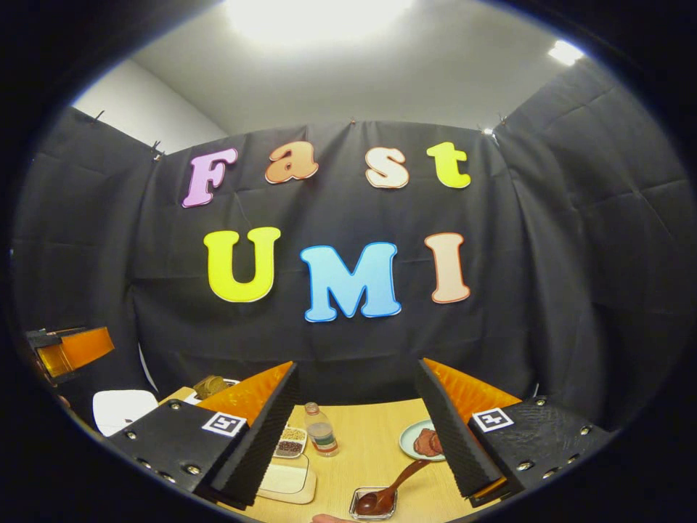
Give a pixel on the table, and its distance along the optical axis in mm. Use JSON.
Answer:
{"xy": [375, 443], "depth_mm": 436}

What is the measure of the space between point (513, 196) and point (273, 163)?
1107mm

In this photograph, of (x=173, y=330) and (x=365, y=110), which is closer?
(x=173, y=330)

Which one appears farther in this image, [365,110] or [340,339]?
[365,110]

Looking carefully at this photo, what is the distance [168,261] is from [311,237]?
2.239ft

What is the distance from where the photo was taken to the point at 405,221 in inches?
34.36

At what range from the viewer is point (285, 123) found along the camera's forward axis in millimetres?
2165

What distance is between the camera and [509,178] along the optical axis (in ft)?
2.835

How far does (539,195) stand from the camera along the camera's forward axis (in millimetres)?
720

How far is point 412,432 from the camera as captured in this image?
0.449 m

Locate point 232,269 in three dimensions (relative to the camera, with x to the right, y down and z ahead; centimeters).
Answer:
(-45.5, 3.2, 84.0)

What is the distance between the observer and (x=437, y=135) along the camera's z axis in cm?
95.4

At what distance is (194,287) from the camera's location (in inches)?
32.07

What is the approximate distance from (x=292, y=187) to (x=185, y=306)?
733mm

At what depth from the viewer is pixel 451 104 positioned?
171.6cm

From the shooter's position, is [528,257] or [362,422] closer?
[362,422]

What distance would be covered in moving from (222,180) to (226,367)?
0.916m

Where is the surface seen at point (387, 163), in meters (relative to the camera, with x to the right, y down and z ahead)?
(0.164, -0.482, 0.919)
